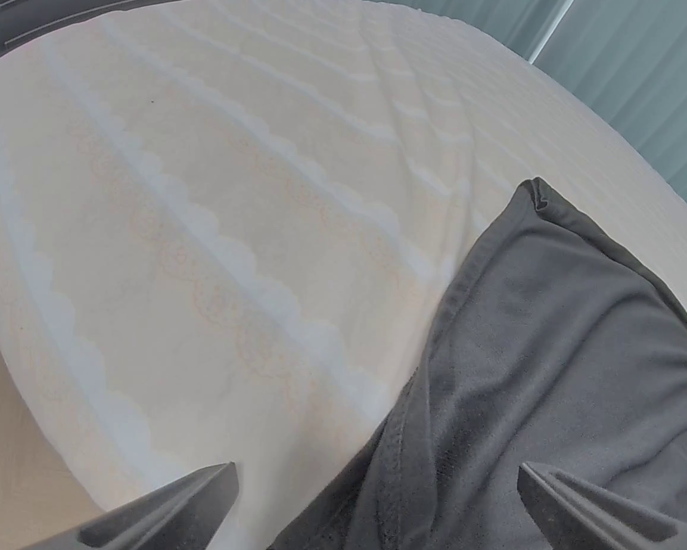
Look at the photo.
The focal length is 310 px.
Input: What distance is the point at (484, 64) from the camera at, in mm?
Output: 565
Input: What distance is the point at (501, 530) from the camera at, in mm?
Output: 88
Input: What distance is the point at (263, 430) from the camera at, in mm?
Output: 103
